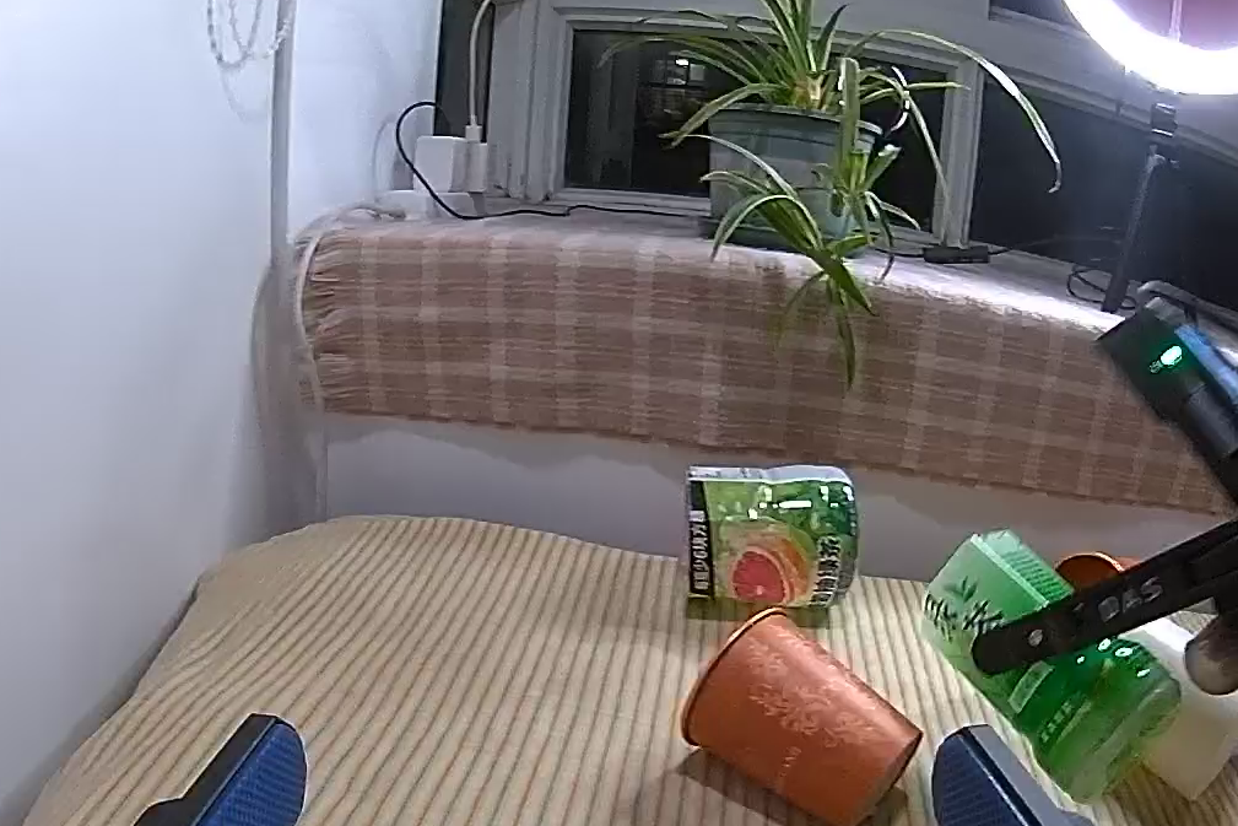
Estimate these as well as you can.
The way the small orange cup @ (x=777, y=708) must go, vertically in the frame, to land at the potted plant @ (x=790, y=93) is up.
Distance to the camera of the potted plant, compared with the small orange cup: farther.
